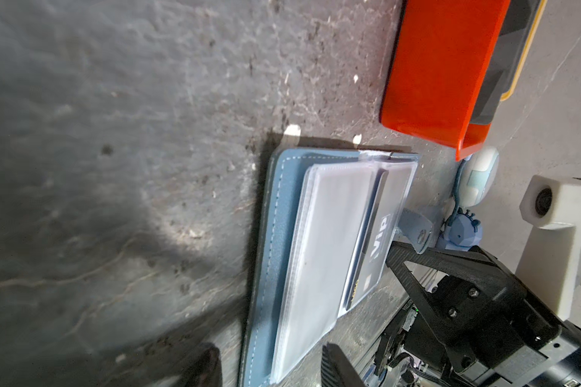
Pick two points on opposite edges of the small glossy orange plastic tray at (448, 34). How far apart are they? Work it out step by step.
Actual span: about 3.9 cm
Opposite edges: (392, 65), (483, 80)
Span in the image = sqrt((483 - 392)^2 + (80 - 65)^2) = 92 px
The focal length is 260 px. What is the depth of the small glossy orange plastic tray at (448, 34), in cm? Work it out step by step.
Depth = focal length * actual span / span in the image = 260 * 3.9 / 92 = 11.0 cm
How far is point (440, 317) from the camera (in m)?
0.202
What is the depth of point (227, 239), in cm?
8.2
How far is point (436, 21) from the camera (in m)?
0.107
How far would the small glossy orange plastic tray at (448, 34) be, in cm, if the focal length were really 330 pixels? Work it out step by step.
Depth = focal length * actual span / span in the image = 330 * 3.9 / 92 = 14.0 cm
